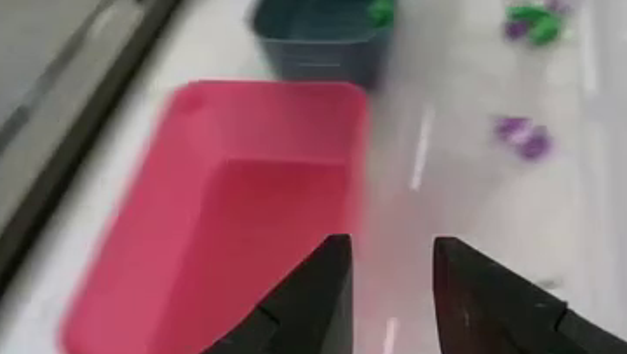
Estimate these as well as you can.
Question: Which one is closer to the lens, the spot at (108, 154) or the spot at (514, 161), in this image?
Answer: That's the spot at (514, 161).

Question: Which one is closer to the lens, the spot at (403, 23) or the spot at (458, 257), in this image?
Answer: That's the spot at (458, 257).

Question: Which one is closer to the lens, the spot at (178, 56) or the spot at (133, 159), in this image?
Answer: That's the spot at (133, 159).

Question: What's the z-distance of the spot at (465, 37) from the camera?
Answer: The spot at (465, 37) sits about 44.9 cm away.

